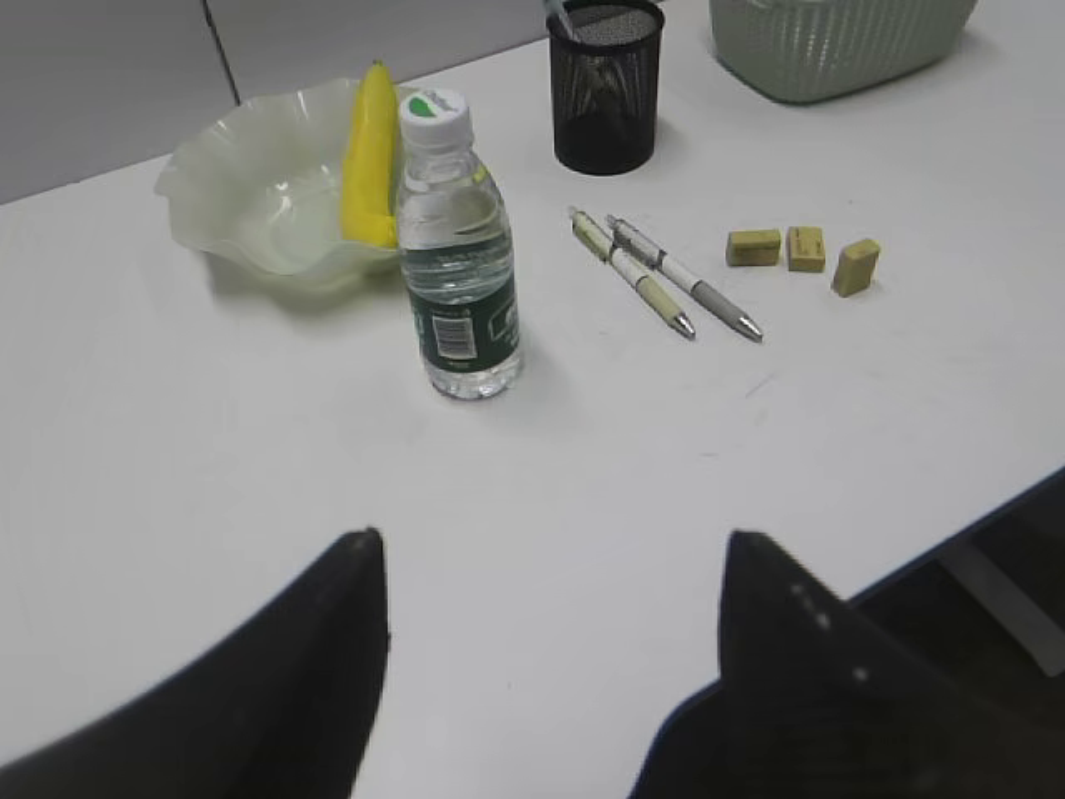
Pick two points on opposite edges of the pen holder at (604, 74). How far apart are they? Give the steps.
Real size ≈ 7.4 cm
Edges: (551, 87), (656, 87)
Apparent size = 656 − 551 = 105 px
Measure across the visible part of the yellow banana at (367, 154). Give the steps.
Real size ≈ 3.2 cm
Edges: (347, 154), (393, 154)
Apparent size = 393 − 347 = 46 px
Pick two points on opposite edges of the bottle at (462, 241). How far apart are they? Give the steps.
Real size ≈ 5.4 cm
Edges: (401, 251), (510, 235)
Apparent size = √((510 − 401)² + (251 − 235)²) = 110 px
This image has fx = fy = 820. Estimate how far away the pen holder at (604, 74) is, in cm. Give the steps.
Distance from the camera = focal length × real size ÷ apparent size = 820 × 7.4 ÷ 105 = 57.8 cm
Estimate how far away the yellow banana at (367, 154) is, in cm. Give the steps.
Distance from the camera = focal length × real size ÷ apparent size = 820 × 3.2 ÷ 46 = 57.0 cm
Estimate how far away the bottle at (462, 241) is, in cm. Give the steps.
Distance from the camera = focal length × real size ÷ apparent size = 820 × 5.4 ÷ 110 = 40.3 cm
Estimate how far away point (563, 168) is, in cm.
62.5
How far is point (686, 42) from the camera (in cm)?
75.3
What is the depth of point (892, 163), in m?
0.604
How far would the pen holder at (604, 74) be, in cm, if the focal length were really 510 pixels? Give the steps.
Distance from the camera = focal length × real size ÷ apparent size = 510 × 7.4 ÷ 105 = 35.9 cm
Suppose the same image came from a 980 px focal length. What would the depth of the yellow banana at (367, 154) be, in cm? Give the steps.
Distance from the camera = focal length × real size ÷ apparent size = 980 × 3.2 ÷ 46 = 68.2 cm
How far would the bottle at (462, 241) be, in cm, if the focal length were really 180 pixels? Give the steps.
Distance from the camera = focal length × real size ÷ apparent size = 180 × 5.4 ÷ 110 = 8.8 cm
